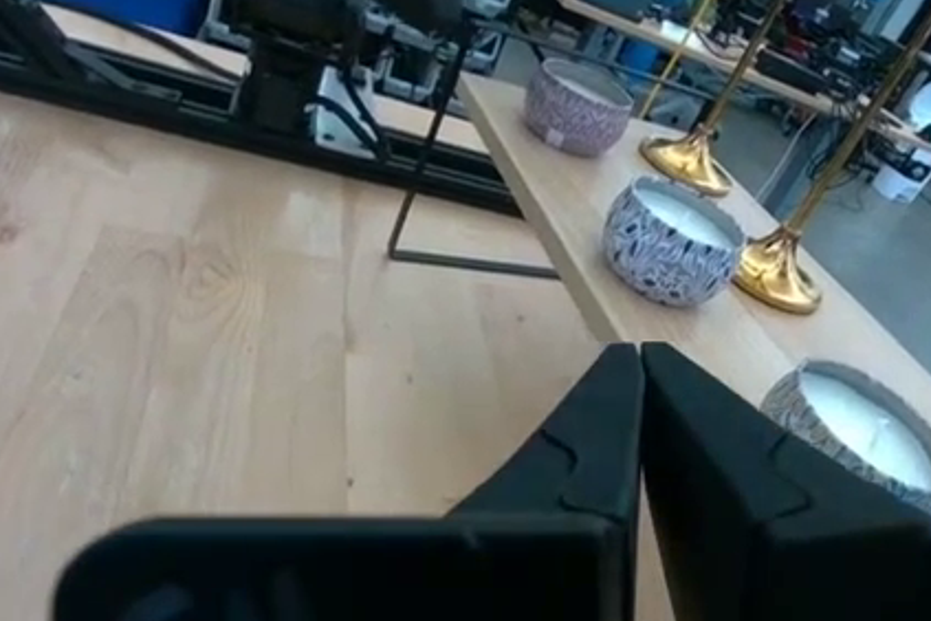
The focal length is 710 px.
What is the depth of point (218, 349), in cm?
37.8
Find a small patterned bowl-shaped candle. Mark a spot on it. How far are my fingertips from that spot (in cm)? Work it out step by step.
Where the fingertips would meet: at (635, 369), depth ≈ 10.9 cm
Small patterned bowl-shaped candle: at (674, 241), depth ≈ 28.9 cm
Ahead = object depth − fingertip depth = 28.9 − 10.9 = 18.0 cm
Right of the fingertips ≈ 3.3 cm
Down from the fingertips ≈ -2.1 cm
Distance = √(ahead² + right² + down²) = √(18.0² + 3.3² + (-2.1)²) = 18.4 cm
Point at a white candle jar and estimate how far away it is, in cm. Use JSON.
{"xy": [839, 410], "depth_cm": 22.6}
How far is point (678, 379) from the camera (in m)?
0.09
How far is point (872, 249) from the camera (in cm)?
377.7
